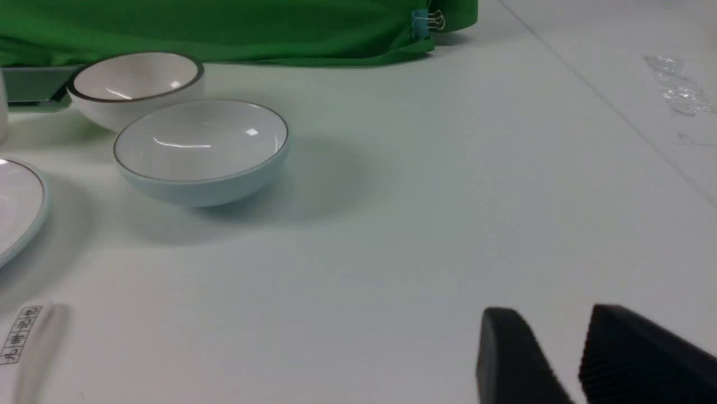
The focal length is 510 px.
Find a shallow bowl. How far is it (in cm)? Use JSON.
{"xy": [202, 152], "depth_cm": 44.3}
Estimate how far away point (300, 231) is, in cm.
36.3
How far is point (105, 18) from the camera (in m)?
0.58
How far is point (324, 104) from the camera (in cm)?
53.2
